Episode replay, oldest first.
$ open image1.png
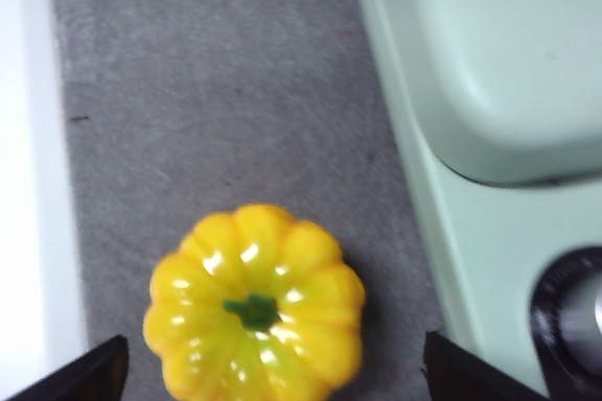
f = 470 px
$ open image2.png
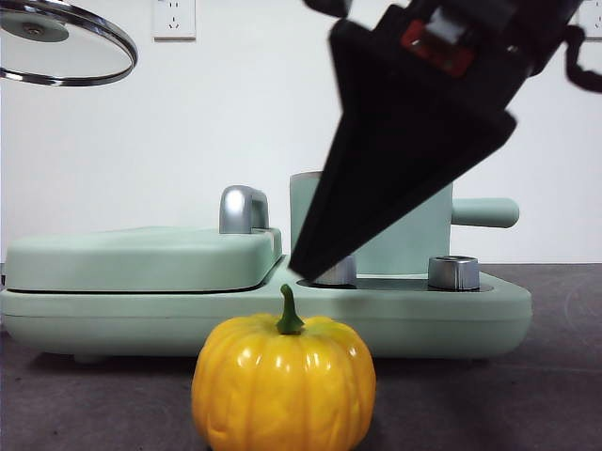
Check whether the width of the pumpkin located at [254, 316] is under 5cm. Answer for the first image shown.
No.

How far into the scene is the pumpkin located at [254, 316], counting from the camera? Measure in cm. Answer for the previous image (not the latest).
Approx. 15.6cm.

